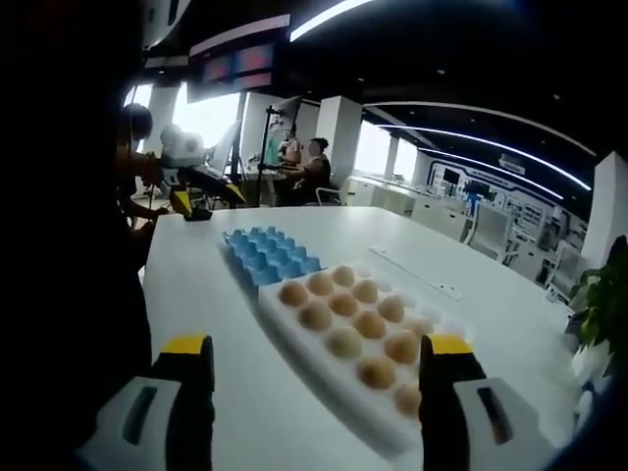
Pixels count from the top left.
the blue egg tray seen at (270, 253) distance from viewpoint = 39.9 cm
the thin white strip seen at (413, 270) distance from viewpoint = 50.1 cm
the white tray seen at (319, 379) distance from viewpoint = 19.2 cm
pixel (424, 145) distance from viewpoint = 563.7 cm
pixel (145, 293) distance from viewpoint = 25.1 cm
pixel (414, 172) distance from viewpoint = 594.7 cm
